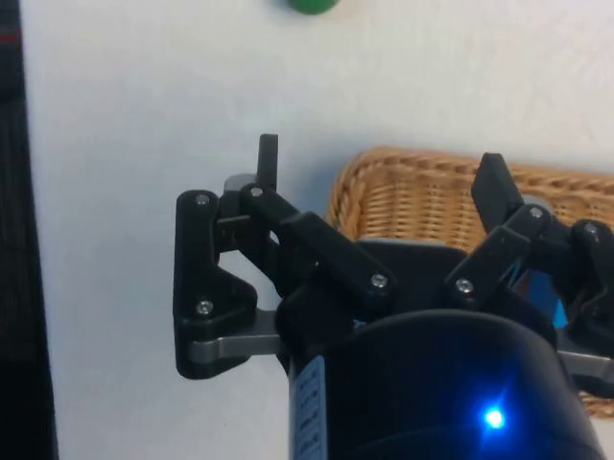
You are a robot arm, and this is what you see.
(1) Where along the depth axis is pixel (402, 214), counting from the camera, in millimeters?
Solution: 431 millimeters
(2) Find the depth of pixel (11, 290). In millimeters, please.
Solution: 1338 millimeters
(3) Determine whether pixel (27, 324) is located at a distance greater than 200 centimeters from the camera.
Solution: No
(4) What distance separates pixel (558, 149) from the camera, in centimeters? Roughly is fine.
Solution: 42 centimeters
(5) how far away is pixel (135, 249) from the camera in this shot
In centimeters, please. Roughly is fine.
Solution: 45 centimeters
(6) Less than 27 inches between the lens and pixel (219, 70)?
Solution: Yes
